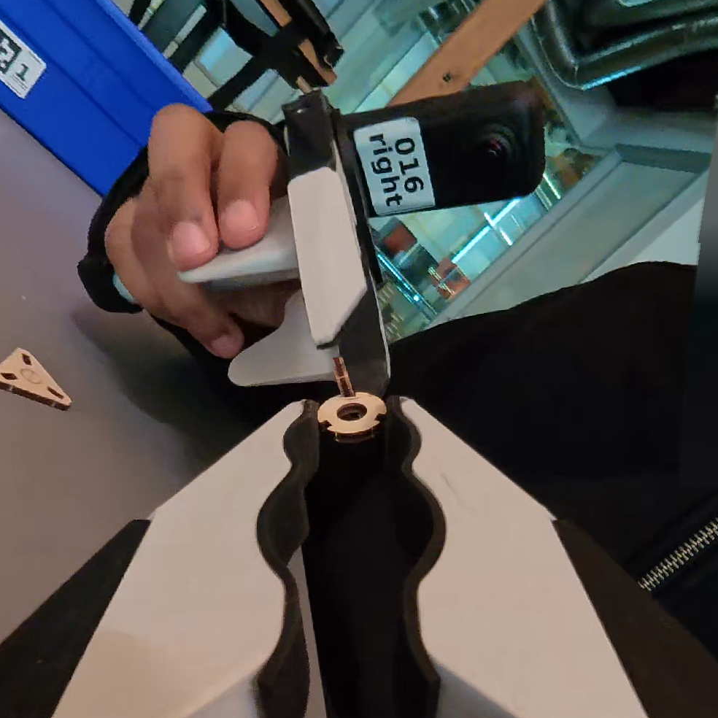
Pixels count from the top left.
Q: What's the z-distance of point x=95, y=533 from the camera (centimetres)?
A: 18.5 cm
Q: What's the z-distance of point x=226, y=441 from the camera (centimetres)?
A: 32.2 cm
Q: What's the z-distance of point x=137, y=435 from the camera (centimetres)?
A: 25.4 cm
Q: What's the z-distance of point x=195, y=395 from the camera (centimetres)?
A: 33.5 cm
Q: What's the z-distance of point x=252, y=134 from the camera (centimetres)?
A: 23.4 cm
